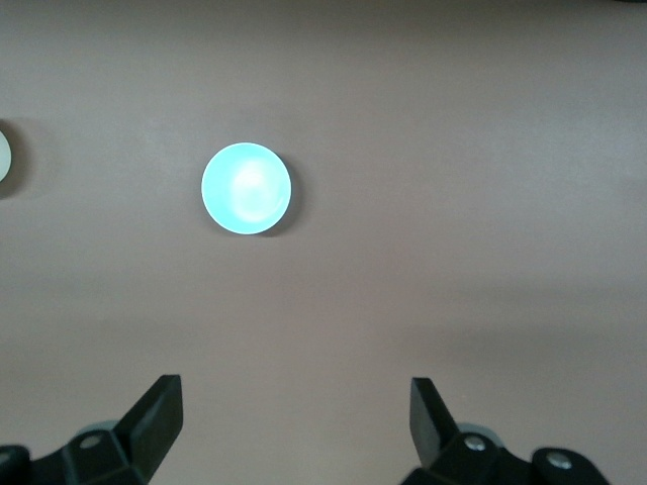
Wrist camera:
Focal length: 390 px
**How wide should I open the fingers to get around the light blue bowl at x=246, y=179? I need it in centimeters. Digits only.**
12

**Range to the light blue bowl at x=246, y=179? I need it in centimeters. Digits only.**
55

